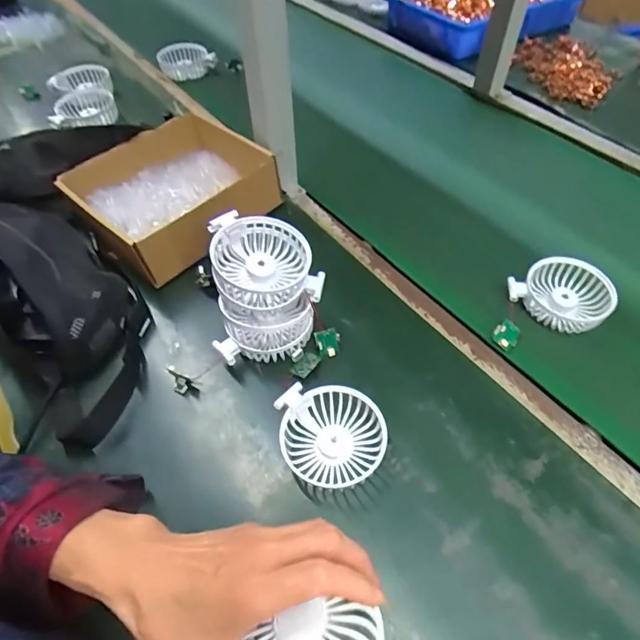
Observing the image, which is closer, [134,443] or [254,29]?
[134,443]

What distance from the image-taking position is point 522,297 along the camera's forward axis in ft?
1.547

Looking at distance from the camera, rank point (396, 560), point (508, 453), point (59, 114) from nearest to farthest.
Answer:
point (396, 560), point (508, 453), point (59, 114)

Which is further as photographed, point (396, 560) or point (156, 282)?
point (156, 282)

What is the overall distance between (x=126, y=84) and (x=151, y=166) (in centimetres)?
30.9

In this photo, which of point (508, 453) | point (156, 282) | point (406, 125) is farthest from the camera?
point (406, 125)

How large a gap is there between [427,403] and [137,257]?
341mm

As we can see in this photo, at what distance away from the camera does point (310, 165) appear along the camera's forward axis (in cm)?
101.9

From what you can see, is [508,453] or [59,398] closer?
[508,453]

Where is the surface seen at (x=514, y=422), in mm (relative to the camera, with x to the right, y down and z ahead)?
(180, 95, 397)

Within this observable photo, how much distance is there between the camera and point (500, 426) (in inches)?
15.53

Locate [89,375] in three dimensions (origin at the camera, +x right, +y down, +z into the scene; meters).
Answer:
(-0.231, 0.057, 0.442)

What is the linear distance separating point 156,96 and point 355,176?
1.505ft

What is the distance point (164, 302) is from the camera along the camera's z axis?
1.692 ft

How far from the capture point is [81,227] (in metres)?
0.554

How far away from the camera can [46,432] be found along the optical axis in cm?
40.3

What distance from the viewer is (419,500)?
361mm

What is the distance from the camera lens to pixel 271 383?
439 mm

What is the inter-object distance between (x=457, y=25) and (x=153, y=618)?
930 millimetres

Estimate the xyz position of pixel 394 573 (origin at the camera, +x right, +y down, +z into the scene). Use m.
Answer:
(0.058, 0.198, 0.333)

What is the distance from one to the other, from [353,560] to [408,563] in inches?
3.87

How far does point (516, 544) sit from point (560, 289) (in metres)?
0.279

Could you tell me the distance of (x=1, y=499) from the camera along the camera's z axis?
11.35 inches
